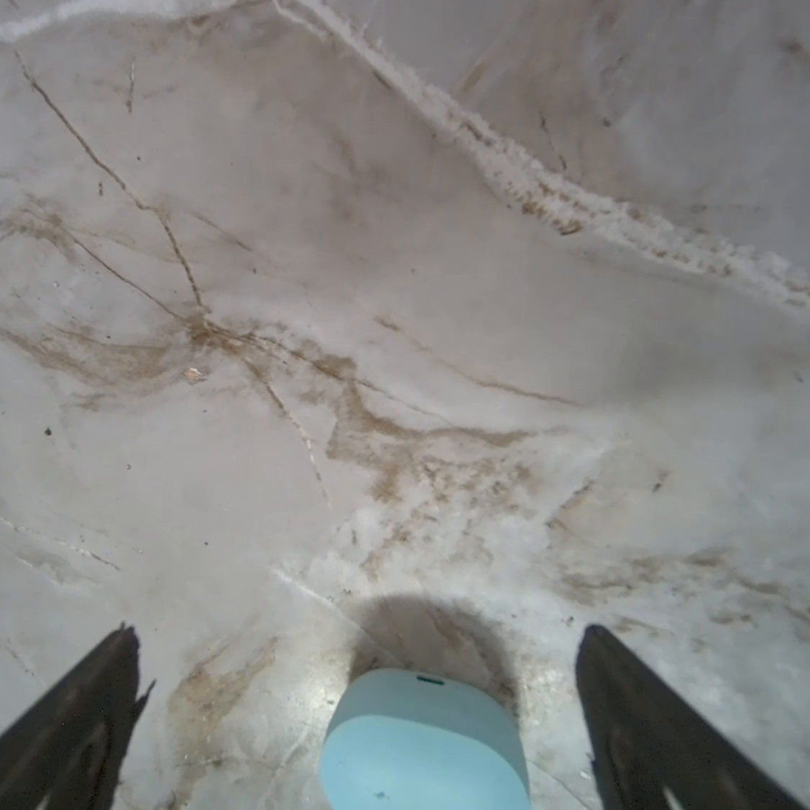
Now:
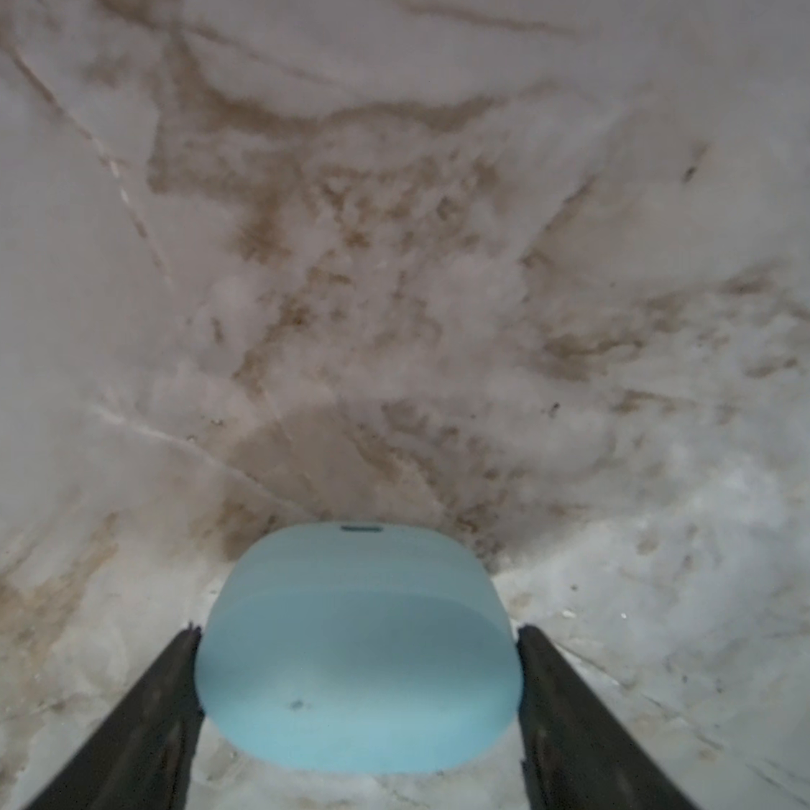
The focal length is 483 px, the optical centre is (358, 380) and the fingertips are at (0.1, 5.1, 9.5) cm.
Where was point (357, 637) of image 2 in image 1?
[424, 758]
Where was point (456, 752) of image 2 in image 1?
out of view
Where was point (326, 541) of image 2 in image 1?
[407, 684]
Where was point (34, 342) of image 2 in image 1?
[249, 527]
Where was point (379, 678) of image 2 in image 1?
[437, 789]
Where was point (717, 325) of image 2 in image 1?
[685, 583]
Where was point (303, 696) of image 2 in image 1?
[385, 790]
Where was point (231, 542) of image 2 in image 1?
[346, 671]
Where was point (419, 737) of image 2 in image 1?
out of view
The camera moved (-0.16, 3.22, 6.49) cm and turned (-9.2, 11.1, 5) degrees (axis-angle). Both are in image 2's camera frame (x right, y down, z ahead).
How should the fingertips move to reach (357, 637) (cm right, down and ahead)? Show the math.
Same point in image 1: (424, 758)
Lens distortion: small
Without the rotation = (424, 758) rotated by (9.2, -11.1, -5) degrees = (354, 640)
Parallax in x = 354 − 357 = -3 px, too small to triangulate
Depth by eye ≈ 8.2 cm
Right of the camera ≈ 0.0 cm
Down from the camera ≈ 4.1 cm
From the fingertips = (right, down, depth) − fingertips = (0.0, 4.1, 8.2) − (0.1, 5.1, 9.5) = (-0.1, -1.0, -1.3) cm
Between the fingers? maybe
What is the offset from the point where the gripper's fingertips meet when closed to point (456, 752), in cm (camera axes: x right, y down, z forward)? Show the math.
Same point in image 1: out of view, so can't triangulate
Depth by eye ≈ 8.8 cm
Right of the camera ≈ 1.8 cm
Down from the camera ≈ 6.4 cm
From the fingertips = (right, down, depth) − fingertips = (1.8, 6.4, 8.8) − (0.1, 5.1, 9.5) = (1.7, 1.3, -0.7) cm
Between the fingers? yes
